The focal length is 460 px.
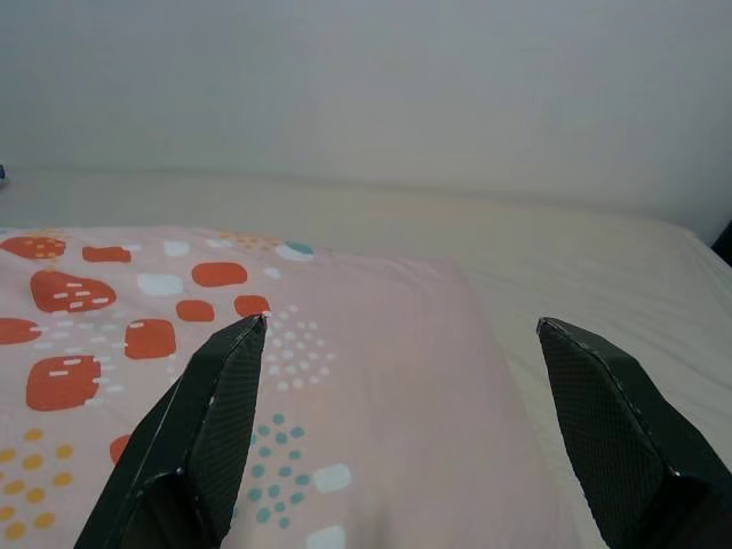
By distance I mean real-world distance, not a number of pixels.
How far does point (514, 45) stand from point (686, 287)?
0.517 m

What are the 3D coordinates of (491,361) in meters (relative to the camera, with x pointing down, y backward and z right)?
(0.091, -0.452, 0.122)

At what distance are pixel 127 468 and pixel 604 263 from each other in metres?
0.890

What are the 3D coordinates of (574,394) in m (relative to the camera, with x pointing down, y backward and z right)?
(0.026, -0.095, 0.043)

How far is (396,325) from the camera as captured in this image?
0.399 metres

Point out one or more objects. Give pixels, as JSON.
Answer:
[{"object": "pillow", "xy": [267, 380]}]

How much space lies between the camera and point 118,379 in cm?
26.7

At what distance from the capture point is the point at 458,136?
87.4 cm

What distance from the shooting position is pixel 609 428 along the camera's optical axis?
81 mm

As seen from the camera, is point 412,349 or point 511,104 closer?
point 412,349

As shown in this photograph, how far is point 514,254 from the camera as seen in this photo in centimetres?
81.0

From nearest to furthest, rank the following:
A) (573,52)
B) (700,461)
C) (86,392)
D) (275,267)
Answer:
(700,461) → (86,392) → (275,267) → (573,52)

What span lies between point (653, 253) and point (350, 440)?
806mm

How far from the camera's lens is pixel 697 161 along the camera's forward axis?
2.980 feet

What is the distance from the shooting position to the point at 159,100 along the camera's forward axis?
0.835 m

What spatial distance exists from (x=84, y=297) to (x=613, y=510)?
0.306 metres

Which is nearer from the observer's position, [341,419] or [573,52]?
[341,419]

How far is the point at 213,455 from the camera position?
0.249 ft
